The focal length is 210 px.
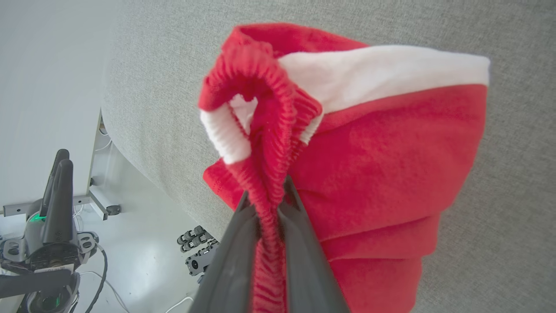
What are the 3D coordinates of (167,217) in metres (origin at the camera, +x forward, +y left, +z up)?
(0.877, 0.449, -0.256)

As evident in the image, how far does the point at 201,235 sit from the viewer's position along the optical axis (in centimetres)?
49.6

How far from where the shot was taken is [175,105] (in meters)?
0.252

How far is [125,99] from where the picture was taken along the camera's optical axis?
326mm

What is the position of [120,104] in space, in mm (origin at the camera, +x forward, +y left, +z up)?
(339, 251, 82)

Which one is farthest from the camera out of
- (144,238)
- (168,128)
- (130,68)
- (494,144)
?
(144,238)

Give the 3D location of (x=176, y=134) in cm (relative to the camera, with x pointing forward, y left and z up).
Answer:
(25.9, 12.2, 2.6)

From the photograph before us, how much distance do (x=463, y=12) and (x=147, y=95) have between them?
1.073ft

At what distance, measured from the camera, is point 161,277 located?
2.976 feet

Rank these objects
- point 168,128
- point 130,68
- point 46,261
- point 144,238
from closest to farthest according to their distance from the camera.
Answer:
1. point 46,261
2. point 168,128
3. point 130,68
4. point 144,238

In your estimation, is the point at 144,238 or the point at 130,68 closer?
the point at 130,68

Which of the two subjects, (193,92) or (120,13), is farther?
(120,13)

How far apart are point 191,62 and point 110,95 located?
24.4 cm

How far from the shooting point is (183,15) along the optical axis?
0.228 meters

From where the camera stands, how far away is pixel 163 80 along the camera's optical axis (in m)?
0.258

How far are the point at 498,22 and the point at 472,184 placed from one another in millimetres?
87

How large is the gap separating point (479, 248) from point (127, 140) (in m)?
0.439

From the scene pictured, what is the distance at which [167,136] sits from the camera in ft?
0.892

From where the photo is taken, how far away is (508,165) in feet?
0.349

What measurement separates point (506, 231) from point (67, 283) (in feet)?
1.170

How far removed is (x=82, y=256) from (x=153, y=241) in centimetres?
83.5

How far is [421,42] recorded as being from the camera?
12.2 centimetres

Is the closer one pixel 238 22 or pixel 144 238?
pixel 238 22
